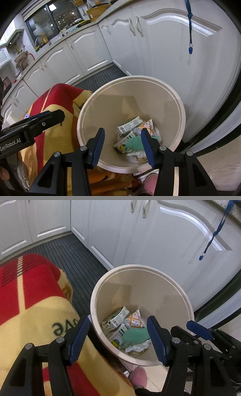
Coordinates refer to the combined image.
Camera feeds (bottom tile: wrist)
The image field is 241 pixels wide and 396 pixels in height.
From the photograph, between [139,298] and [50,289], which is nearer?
[50,289]

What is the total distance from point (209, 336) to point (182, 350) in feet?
0.441

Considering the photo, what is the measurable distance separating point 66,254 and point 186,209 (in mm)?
979

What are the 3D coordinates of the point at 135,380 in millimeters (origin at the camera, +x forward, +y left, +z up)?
(474, -79, -425)

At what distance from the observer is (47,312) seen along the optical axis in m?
0.128

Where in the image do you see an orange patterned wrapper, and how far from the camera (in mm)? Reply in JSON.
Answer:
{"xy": [135, 318], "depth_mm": 447}

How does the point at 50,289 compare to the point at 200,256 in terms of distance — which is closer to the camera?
the point at 50,289

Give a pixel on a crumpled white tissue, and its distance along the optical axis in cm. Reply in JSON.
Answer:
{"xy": [137, 347], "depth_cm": 36.9}

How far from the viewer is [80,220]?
30.86 inches

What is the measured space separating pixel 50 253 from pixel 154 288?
3.319 ft

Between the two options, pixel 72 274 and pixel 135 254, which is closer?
pixel 135 254

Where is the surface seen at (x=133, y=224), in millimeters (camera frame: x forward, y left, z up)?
(438, -62, 327)

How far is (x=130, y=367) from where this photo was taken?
388 mm

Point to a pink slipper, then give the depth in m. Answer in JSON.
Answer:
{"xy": [139, 377], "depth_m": 0.483}

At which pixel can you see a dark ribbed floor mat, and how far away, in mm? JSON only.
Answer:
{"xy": [74, 256], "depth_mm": 910}

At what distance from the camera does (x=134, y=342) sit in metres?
0.375

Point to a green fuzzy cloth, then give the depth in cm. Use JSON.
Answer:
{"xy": [136, 334], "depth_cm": 38.5}

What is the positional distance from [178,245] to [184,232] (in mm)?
57

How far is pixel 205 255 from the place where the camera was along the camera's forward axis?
0.274 meters

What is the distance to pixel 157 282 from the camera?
34.1 cm

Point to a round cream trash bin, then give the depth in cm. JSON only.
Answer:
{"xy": [181, 291], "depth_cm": 30.1}

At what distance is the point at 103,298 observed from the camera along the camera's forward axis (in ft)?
0.993

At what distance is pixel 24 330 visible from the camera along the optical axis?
10.5 centimetres
